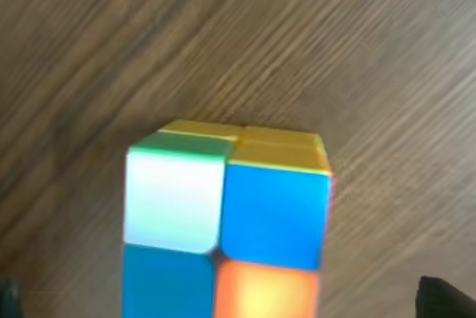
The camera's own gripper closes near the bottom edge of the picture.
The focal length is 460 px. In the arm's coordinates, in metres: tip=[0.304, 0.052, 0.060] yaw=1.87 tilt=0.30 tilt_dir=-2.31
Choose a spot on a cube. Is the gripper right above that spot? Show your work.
Cube: pixel (169, 277)
Spot straight below the gripper: (218, 265)
Gap right in the image ≈ -0.013 m
Gap up in the image ≈ -0.004 m
Image right, in the arm's axes = (cos(yaw), sin(yaw)) = (cos(1.87), sin(1.87)) = (-0.295, 0.956)
Image up, in the arm's axes = (-sin(yaw), cos(yaw)) = (-0.956, -0.295)
Move = gap right * image right + gap up * image up = -0.013 * (-0.295, 0.956) + (-0.004) * (-0.956, -0.295) = (0.008, -0.011) m
New position = tip + move = (0.304, 0.052) + (0.008, -0.011) = (0.312, 0.041) m
Distance to move = sqrt(0.008^2 + (-0.011)^2) = 0.014 m
Lined up (within 0.02 m)? 0.014 < 0.02, so yes
